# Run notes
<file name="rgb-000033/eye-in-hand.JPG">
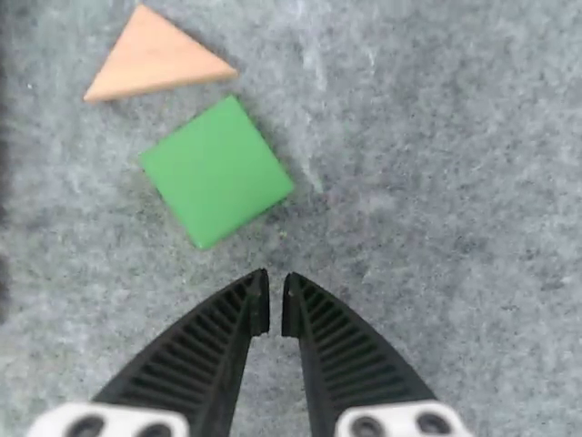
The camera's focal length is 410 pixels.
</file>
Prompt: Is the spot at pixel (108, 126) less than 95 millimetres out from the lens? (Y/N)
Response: N.

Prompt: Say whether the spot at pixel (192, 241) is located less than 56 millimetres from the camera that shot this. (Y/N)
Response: N.

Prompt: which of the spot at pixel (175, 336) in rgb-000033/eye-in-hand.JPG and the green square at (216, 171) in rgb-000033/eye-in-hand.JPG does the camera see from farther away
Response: The green square at (216, 171) in rgb-000033/eye-in-hand.JPG.

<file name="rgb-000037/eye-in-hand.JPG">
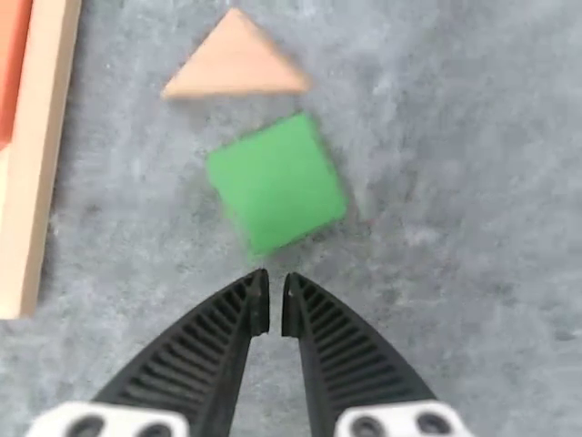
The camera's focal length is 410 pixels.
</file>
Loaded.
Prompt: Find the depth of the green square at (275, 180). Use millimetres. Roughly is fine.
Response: Around 130 millimetres.

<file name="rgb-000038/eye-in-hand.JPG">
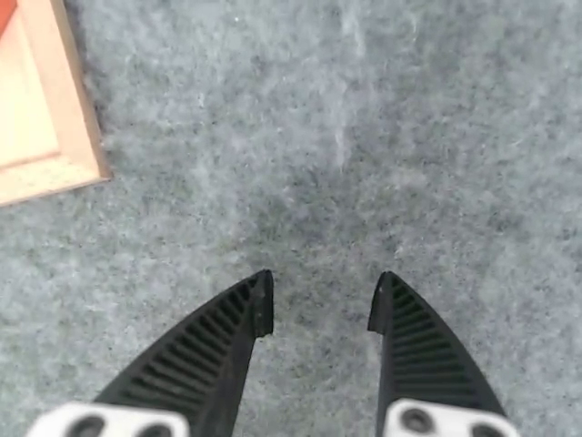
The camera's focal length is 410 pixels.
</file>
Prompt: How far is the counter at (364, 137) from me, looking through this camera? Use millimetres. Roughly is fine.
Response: Around 134 millimetres.

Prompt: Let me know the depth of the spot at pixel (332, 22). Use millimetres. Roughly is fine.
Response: Around 131 millimetres.

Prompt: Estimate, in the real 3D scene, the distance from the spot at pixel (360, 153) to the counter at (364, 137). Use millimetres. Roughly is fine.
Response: Around 5 millimetres.

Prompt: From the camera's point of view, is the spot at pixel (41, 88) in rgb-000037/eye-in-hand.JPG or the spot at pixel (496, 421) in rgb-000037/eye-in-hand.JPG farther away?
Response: The spot at pixel (496, 421) in rgb-000037/eye-in-hand.JPG.

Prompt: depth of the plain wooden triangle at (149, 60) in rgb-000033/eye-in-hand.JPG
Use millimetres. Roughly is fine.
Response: Around 128 millimetres.

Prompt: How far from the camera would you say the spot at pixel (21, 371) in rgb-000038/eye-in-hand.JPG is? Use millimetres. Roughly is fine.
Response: Around 135 millimetres.

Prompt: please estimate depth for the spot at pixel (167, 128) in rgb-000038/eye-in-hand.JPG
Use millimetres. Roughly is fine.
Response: Around 132 millimetres.

